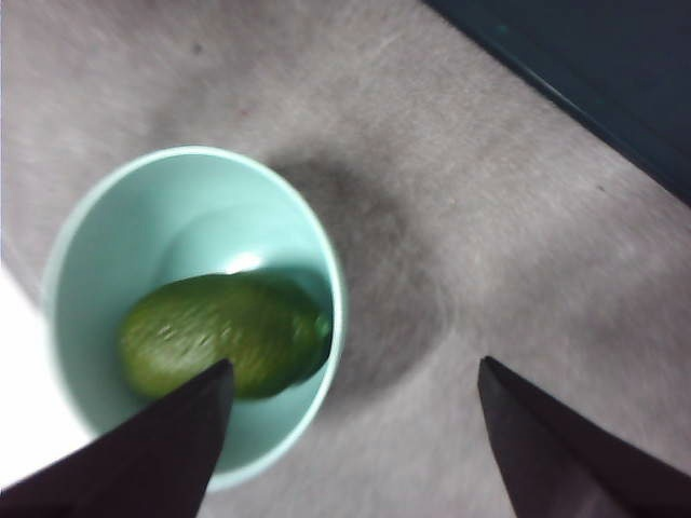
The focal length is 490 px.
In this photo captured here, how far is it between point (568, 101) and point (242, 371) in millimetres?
162

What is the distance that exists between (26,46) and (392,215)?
23.5 cm

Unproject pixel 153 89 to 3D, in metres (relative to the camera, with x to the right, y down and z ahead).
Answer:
(-0.102, -0.086, 0.250)

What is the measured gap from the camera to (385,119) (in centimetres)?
21.7

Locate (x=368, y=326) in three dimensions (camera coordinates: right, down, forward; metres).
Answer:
(0.006, 0.030, 0.213)

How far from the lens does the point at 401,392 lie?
208 millimetres

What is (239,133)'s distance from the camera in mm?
236

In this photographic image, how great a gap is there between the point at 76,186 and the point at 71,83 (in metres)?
0.057

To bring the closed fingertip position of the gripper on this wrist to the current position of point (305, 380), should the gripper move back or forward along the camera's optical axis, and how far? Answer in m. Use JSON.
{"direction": "forward", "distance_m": 0.069}

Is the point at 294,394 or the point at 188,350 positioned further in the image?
the point at 294,394

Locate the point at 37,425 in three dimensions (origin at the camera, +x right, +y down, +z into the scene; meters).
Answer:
(-0.167, 0.089, 0.257)

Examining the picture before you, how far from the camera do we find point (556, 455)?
0.083 m

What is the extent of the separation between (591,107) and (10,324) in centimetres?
30.5

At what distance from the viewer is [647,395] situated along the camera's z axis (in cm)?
18.3

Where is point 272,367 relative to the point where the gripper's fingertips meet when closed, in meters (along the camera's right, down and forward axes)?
(-0.030, 0.010, 0.052)

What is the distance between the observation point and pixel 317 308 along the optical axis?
197mm

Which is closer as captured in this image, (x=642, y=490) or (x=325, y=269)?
(x=642, y=490)

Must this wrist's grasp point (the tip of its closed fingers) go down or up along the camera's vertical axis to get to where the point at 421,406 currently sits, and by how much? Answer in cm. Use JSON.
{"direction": "down", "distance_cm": 3.3}

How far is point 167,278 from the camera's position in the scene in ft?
0.737

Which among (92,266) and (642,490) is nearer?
(642,490)

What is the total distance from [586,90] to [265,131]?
139 millimetres

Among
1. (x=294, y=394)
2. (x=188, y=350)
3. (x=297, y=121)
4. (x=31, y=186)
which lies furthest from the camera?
(x=31, y=186)

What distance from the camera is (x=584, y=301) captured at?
191 mm

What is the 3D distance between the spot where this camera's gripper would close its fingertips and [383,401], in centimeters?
9.3

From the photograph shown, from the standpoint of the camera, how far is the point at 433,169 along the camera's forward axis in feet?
0.688

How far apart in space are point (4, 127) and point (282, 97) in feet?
0.558

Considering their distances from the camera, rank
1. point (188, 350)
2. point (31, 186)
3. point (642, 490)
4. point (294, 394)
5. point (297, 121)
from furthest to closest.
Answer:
1. point (31, 186)
2. point (297, 121)
3. point (294, 394)
4. point (188, 350)
5. point (642, 490)
